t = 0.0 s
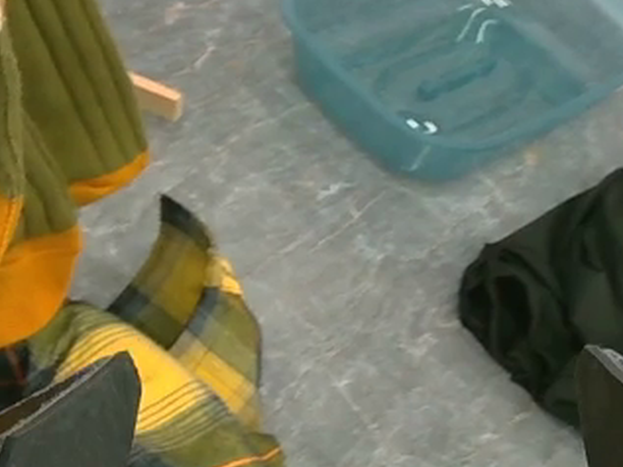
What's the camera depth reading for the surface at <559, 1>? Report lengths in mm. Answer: From where the picture was taken, the surface at <559, 1> is about 821 mm away.
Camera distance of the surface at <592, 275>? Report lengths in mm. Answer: In this image, the depth of the surface at <592, 275> is roughly 565 mm.
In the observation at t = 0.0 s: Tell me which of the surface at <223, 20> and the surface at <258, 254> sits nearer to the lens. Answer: Of the two, the surface at <223, 20> and the surface at <258, 254>, the one nearest the camera is the surface at <258, 254>.
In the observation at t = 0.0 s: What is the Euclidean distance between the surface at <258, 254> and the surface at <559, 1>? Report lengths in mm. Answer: Measured point to point, the surface at <258, 254> and the surface at <559, 1> are 471 mm apart.
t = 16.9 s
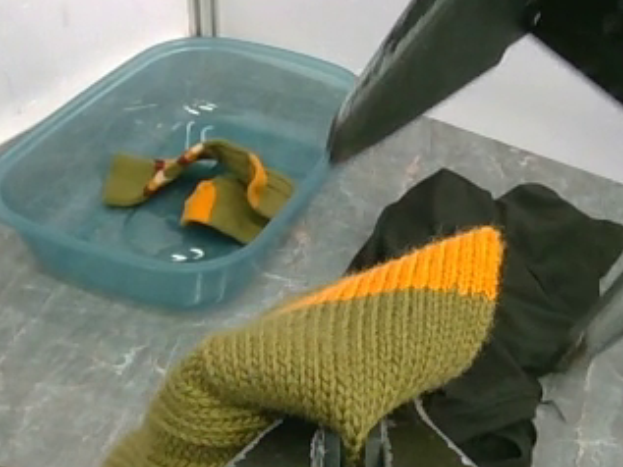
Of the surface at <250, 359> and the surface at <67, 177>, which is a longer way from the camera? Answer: In terms of distance to the camera, between the surface at <250, 359> and the surface at <67, 177> the larger belongs to the surface at <67, 177>.
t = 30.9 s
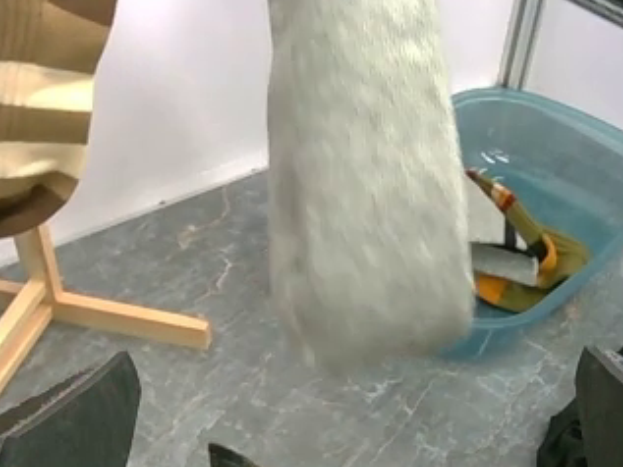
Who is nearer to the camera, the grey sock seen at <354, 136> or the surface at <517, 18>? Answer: For the grey sock seen at <354, 136> versus the surface at <517, 18>, closer to the camera is the grey sock seen at <354, 136>.
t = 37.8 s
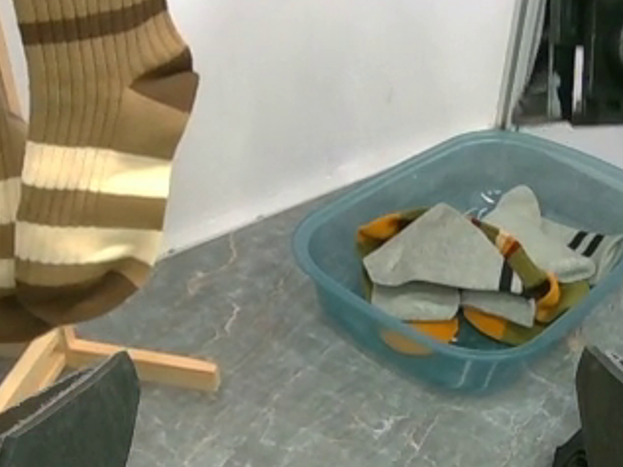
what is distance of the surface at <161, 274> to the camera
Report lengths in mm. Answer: The z-distance from the camera to the surface at <161, 274> is 758 mm.
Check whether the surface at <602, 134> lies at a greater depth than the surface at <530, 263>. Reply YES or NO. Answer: YES
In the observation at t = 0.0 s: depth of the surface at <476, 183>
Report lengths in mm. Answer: The z-distance from the camera to the surface at <476, 183> is 677 mm.
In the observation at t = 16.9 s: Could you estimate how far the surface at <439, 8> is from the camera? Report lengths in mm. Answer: The distance from the camera to the surface at <439, 8> is 162 mm.
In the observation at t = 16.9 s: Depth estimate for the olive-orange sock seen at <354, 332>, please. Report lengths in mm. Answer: The distance from the camera to the olive-orange sock seen at <354, 332> is 105 mm.
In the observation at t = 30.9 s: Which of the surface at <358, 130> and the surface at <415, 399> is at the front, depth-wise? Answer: Looking at the surface at <358, 130> and the surface at <415, 399>, the camera sits closer to the surface at <358, 130>.
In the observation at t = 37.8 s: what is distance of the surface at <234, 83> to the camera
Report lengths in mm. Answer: The camera sees the surface at <234, 83> at a depth of 770 mm.
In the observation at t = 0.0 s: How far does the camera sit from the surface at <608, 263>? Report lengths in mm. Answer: Along the camera's viewing axis, the surface at <608, 263> is 583 mm out.
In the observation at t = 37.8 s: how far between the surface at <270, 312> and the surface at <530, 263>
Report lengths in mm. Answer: Between the surface at <270, 312> and the surface at <530, 263>, the distance is 241 mm.
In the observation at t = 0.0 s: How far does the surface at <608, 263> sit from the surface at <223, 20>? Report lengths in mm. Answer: The real-world distance between the surface at <223, 20> and the surface at <608, 263> is approximately 422 mm.
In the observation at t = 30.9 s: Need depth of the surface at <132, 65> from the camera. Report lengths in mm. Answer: The surface at <132, 65> has a depth from the camera of 699 mm.
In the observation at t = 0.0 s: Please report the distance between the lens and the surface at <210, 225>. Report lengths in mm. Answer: Looking through the camera, the surface at <210, 225> is about 592 mm away.
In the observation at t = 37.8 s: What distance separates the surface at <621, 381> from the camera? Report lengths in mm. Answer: From the lens, the surface at <621, 381> is about 120 mm away.
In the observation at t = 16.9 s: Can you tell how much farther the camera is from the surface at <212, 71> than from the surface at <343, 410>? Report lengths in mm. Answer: The range offset of the surface at <212, 71> beyond the surface at <343, 410> is 758 mm.
